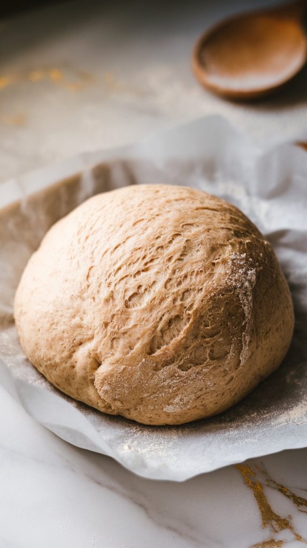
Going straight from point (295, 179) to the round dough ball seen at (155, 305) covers 20.5 cm.
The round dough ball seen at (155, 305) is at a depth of 52.5 cm.
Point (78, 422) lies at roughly 49.9 cm from the camera.
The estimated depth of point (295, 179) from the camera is 66.3 cm.
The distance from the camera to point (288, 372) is 57.5 cm.
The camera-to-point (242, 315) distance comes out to 53.5 cm.
